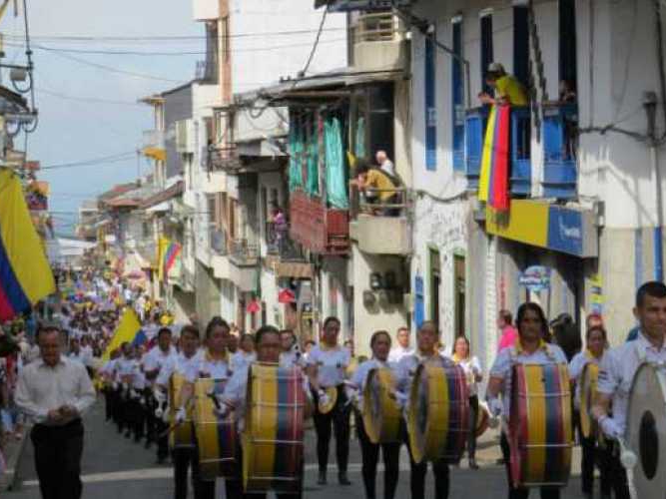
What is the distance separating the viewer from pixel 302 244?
47.4 meters

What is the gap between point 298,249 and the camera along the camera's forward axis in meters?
51.9

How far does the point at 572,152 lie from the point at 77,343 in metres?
20.5

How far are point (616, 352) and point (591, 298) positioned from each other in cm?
1354

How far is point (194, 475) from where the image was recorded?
16.0 m

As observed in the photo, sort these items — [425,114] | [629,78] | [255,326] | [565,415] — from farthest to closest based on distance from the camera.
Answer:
[255,326] > [425,114] > [629,78] > [565,415]

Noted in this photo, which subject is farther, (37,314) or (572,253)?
(37,314)

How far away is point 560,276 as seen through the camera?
27.0 m

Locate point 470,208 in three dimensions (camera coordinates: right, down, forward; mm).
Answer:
(2245, -675, 32005)

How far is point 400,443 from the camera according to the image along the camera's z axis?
16853 mm

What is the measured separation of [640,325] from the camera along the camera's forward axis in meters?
11.6

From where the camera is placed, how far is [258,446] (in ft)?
45.0

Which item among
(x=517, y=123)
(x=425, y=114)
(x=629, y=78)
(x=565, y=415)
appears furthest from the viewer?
(x=425, y=114)

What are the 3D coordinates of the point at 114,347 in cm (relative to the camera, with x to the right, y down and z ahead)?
(-491, 221, 4422)

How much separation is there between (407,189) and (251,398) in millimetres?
24784

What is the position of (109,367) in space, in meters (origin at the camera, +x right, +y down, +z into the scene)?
(-4.03, 2.13, 35.49)

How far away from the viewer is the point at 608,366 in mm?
11566

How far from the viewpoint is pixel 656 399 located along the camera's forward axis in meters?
10.4

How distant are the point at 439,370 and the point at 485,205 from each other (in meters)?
15.8

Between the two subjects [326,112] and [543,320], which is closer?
[543,320]

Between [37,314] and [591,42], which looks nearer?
[591,42]

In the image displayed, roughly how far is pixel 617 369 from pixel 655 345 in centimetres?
29

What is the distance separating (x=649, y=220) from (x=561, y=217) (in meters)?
1.88
